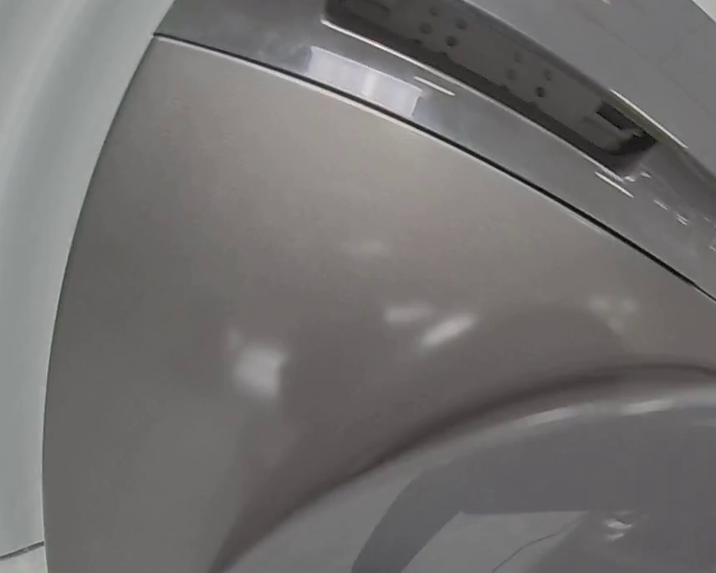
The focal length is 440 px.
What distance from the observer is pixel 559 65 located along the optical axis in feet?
0.433

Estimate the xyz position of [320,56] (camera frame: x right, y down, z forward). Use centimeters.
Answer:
(-1.5, -7.2, 14.1)

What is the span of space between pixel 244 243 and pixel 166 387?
0.052 m

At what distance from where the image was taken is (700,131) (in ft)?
0.439

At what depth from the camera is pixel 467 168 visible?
14.2 cm

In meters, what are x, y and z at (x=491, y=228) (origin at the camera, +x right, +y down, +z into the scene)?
(0.042, -0.020, 0.143)

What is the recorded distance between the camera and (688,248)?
0.140 m

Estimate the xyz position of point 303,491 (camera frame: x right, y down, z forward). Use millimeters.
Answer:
(-23, 70, 148)

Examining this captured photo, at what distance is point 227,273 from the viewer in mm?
145

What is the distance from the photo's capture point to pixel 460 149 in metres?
0.142

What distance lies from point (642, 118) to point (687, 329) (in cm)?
8.6

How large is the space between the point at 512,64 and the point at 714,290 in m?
0.120

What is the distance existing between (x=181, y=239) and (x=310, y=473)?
0.285ft

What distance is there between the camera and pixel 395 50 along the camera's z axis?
0.466 ft

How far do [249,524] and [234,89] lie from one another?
0.143 metres

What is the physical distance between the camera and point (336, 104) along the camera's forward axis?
0.142 metres

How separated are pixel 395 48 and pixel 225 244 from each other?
0.263 ft

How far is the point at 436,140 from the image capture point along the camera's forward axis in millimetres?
142
